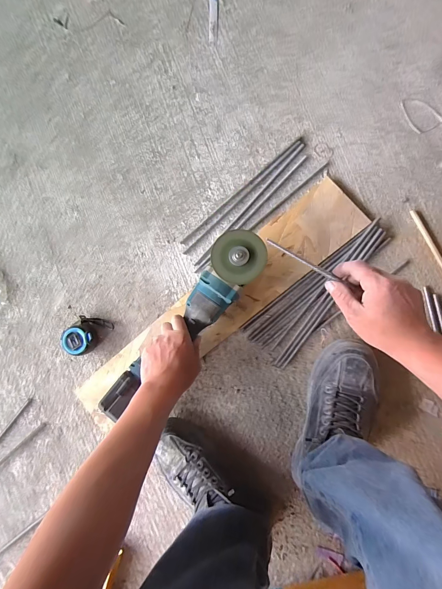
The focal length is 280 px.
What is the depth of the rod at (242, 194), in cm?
50.1
